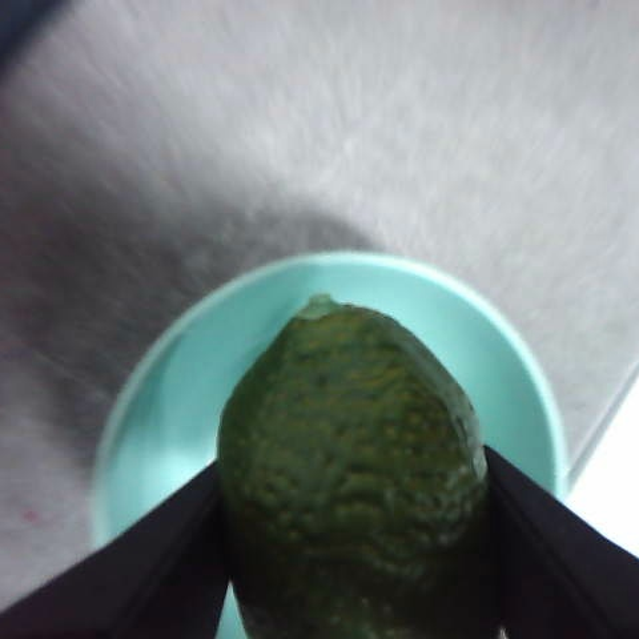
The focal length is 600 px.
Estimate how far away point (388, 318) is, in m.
0.111
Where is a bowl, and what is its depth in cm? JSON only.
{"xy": [160, 429], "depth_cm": 16.3}
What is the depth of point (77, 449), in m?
0.187
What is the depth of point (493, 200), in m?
0.231
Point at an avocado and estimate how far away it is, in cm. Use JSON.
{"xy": [353, 471], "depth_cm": 8.4}
